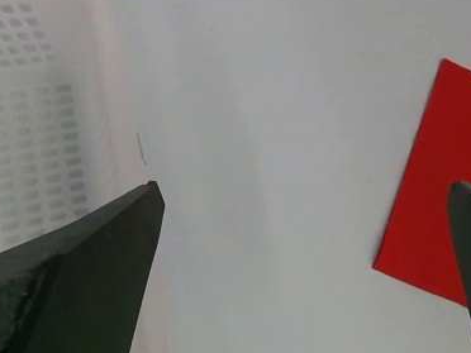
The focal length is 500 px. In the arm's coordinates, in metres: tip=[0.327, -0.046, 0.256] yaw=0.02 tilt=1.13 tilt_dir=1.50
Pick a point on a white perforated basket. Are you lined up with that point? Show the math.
White perforated basket: pixel (0, 108)
Going straight down, the gripper lands at: (245, 234)
Error right in the image ~ -0.180 m
Error up in the image ~ 0.089 m
Image right, in the arm's axes = (cos(yaw), sin(yaw)) = (cos(0.02), sin(0.02)) = (1.000, 0.020)
Image up, in the arm's axes = (-sin(yaw), cos(yaw)) = (-0.020, 1.000)
Move = error right * image right + error up * image up = -0.180 * (1.000, 0.020) + 0.089 * (-0.020, 1.000) = (-0.182, 0.085) m
Target = tip + move = (0.327, -0.046) + (-0.182, 0.085) = (0.145, 0.039) m
Distance to move = sqrt((-0.182)**2 + 0.085**2) = 0.201 m
Lined up (within 0.02 m)? 0.201 >= 0.02, so no
